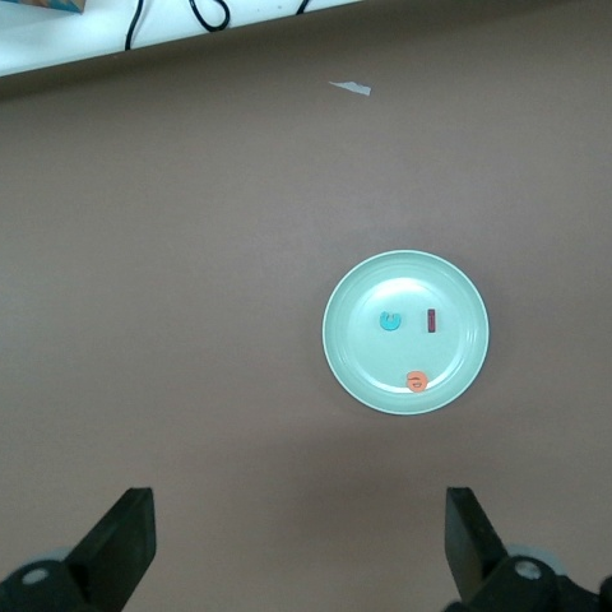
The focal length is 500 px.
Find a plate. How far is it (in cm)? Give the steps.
Position in the image: (403, 318)
Opposite edges: (323, 332), (487, 332)
Apparent size = 487 − 323 = 164 px
Physical size ≈ 19.5 cm
Depth = focal length × physical size ÷ apparent size = 500 × 19.5 ÷ 164 = 59.5 cm
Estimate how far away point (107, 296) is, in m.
0.64
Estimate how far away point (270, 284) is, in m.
0.63
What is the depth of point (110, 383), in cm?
64.4
